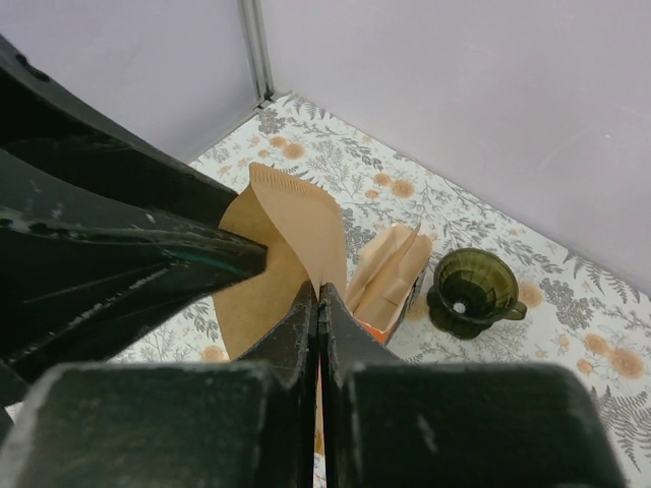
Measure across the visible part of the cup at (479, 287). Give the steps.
Actual span ≈ 11.7 cm
Edges: (429, 307), (513, 275)
Apparent span = √((513 - 429)² + (307 - 275)²) = 90 px
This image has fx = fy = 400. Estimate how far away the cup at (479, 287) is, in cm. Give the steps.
Depth = focal length · actual span / apparent span = 400 · 11.7 / 90 = 52.0 cm
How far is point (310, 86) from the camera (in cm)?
79.1
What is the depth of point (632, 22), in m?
0.398
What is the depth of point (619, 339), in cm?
54.8
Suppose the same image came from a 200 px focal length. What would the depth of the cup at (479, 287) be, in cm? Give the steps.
Depth = focal length · actual span / apparent span = 200 · 11.7 / 90 = 26.0 cm
